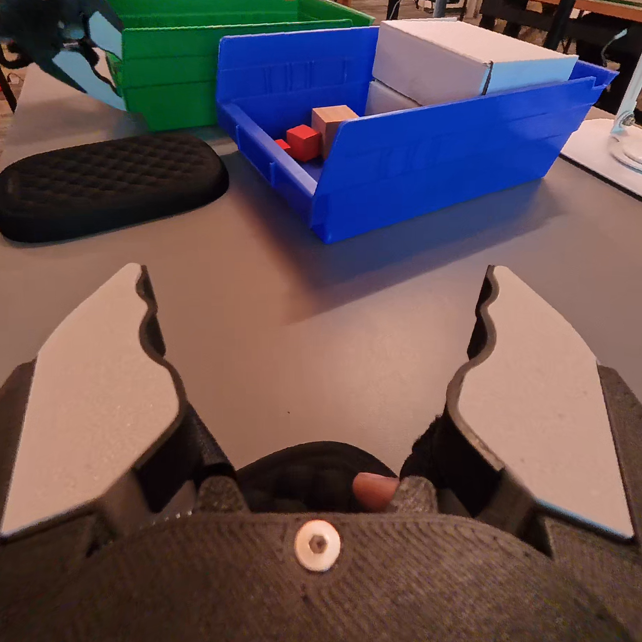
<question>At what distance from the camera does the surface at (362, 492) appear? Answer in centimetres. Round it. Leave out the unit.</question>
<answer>16</answer>
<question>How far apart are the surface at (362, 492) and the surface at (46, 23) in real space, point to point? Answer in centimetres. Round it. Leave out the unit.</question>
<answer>49</answer>
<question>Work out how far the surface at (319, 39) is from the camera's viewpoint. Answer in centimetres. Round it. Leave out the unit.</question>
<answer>36</answer>
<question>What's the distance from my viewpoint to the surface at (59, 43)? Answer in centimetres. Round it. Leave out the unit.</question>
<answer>36</answer>
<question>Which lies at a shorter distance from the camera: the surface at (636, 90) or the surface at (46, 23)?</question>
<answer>surface at (46, 23)</answer>
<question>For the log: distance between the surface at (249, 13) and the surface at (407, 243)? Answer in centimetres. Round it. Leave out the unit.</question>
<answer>47</answer>
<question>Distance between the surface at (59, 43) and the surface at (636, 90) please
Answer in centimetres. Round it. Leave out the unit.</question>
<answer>64</answer>
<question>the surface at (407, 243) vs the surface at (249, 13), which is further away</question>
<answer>surface at (249, 13)</answer>
